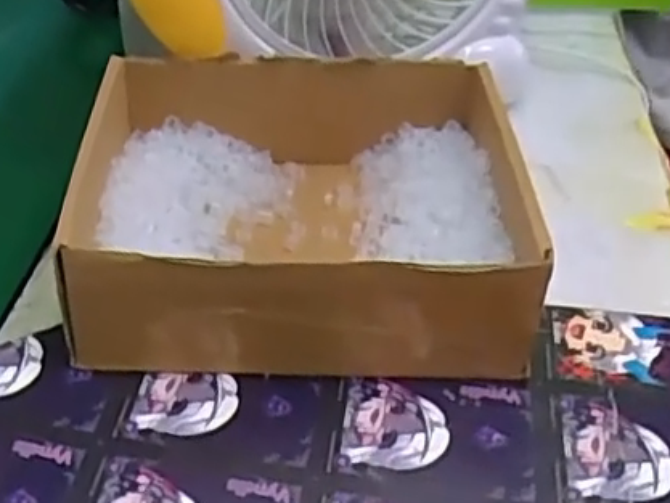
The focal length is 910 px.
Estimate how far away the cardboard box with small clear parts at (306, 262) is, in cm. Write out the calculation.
Edges: (53, 233), (552, 243)
Actual size ≈ 25.2 cm
Size in the image = √((552 − 53)² + (243 − 233)²) = 499 px
Distance from the camera = focal length × actual size ÷ size in the image = 910 × 25.2 ÷ 499 = 46.0 cm
